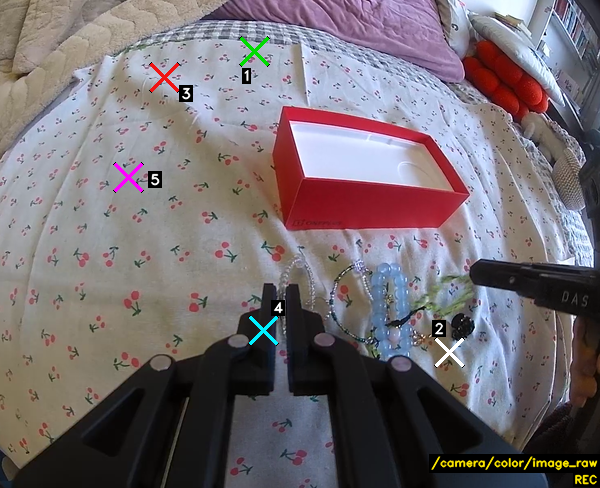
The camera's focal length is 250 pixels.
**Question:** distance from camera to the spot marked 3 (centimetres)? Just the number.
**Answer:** 24.2

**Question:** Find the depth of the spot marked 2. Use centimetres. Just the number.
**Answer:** 17.7

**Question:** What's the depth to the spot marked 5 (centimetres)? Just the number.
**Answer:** 18.0

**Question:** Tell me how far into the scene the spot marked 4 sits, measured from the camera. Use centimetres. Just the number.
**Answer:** 8.4

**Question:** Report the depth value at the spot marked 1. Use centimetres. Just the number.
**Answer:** 28.2

